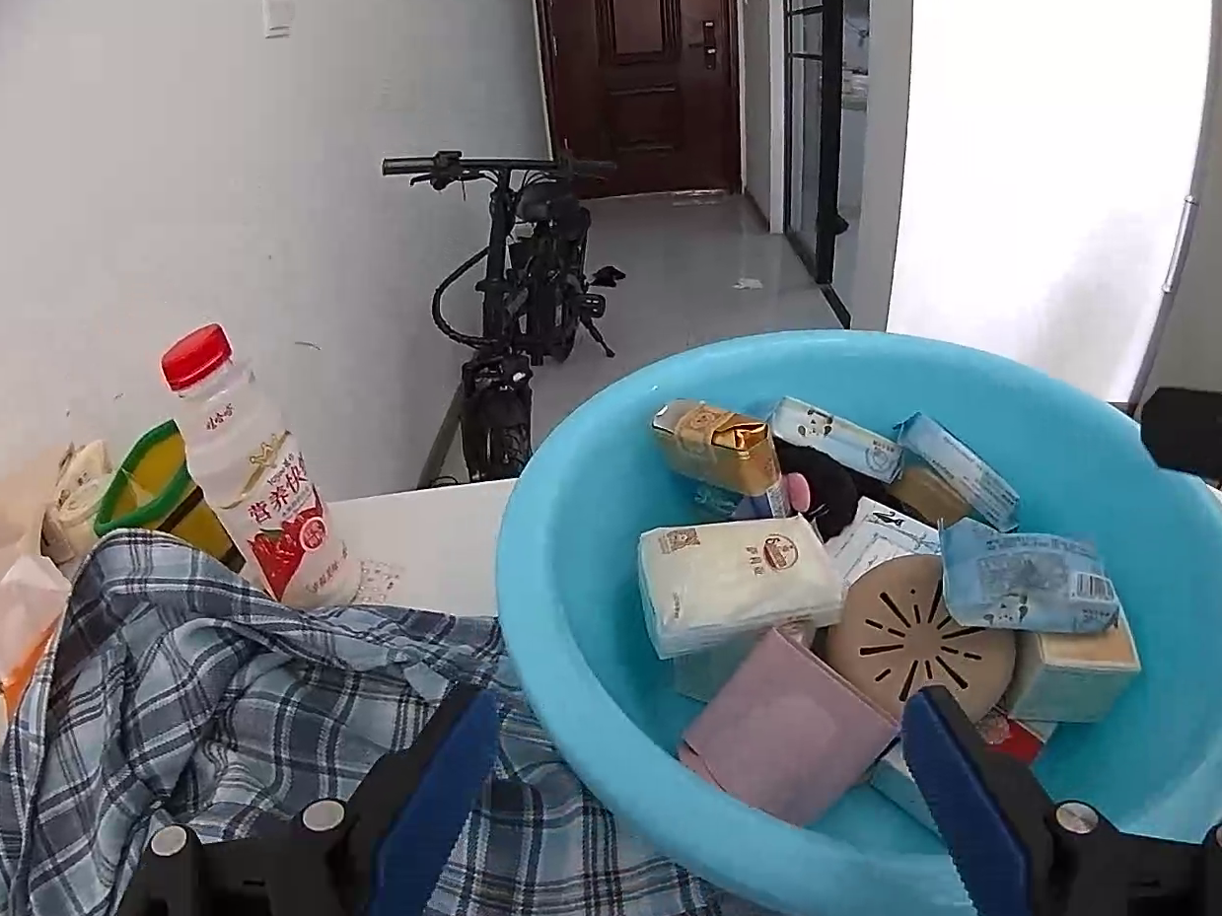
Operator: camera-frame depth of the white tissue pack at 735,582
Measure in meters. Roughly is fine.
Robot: 0.23
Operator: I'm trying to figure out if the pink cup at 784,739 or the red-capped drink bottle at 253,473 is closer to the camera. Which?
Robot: pink cup
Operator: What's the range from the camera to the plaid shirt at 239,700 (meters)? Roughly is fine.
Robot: 0.23
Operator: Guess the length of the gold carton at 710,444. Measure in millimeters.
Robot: 58
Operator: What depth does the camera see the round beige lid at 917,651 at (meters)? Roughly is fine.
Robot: 0.23
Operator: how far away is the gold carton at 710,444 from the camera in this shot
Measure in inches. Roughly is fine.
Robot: 10
